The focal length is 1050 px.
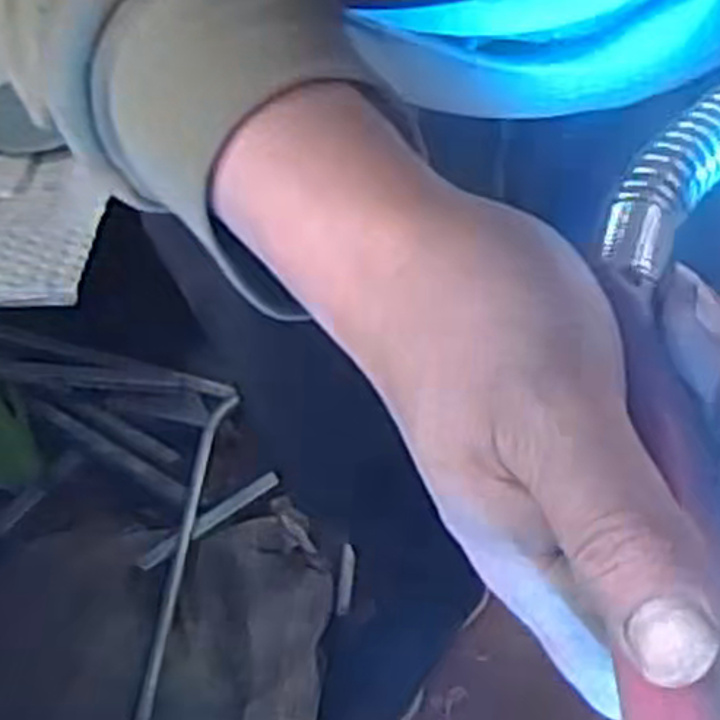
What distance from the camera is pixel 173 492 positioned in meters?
1.267

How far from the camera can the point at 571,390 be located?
0.205 meters

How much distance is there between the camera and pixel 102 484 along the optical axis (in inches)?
54.83

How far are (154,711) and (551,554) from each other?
0.942 m

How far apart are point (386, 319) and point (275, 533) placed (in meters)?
0.994

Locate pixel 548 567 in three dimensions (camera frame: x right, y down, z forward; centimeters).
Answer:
(4.1, 4.6, 22.5)

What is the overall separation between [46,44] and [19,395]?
1.101 metres

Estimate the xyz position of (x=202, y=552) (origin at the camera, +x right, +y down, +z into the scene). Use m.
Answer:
(-0.179, 0.223, 1.204)

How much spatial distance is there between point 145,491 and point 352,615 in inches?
11.88

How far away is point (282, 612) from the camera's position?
3.758ft

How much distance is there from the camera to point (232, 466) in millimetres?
1308

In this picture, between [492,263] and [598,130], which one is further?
[598,130]

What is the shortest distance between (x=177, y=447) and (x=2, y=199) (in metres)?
0.601

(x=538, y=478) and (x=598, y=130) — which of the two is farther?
(x=598, y=130)

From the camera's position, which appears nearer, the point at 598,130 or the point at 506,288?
the point at 506,288

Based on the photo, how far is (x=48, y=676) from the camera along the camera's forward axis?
1.103 meters

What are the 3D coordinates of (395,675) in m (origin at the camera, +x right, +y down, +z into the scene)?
(0.038, 0.346, 1.120)

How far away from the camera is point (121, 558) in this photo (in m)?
1.208

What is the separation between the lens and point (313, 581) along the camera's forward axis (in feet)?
3.828

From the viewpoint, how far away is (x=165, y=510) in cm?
125.0

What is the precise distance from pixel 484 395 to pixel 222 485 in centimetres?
109.8
